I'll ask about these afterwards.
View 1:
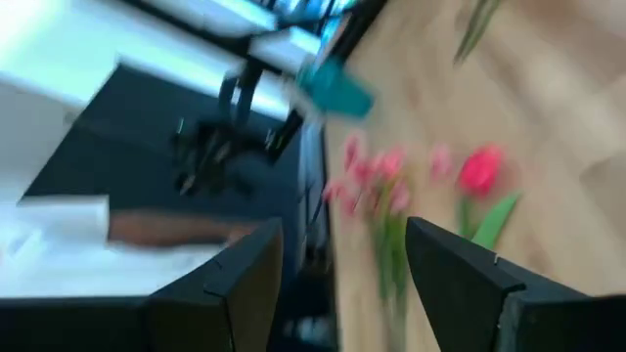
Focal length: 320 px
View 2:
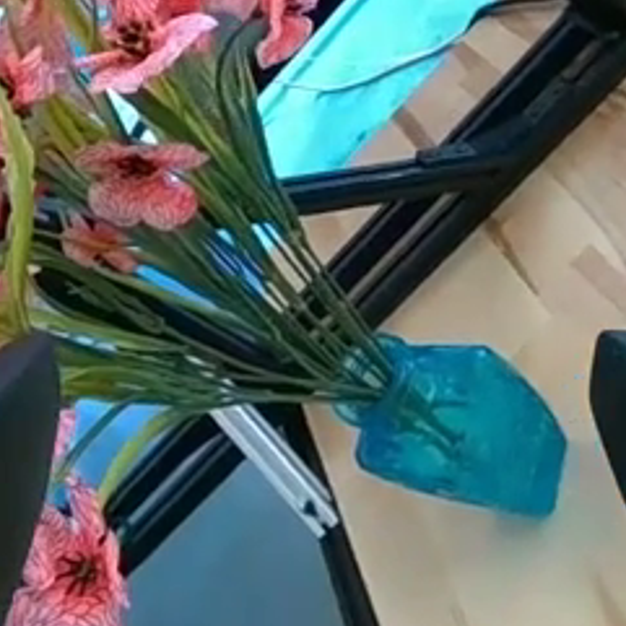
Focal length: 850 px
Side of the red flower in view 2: left.
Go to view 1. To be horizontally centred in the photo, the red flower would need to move left.
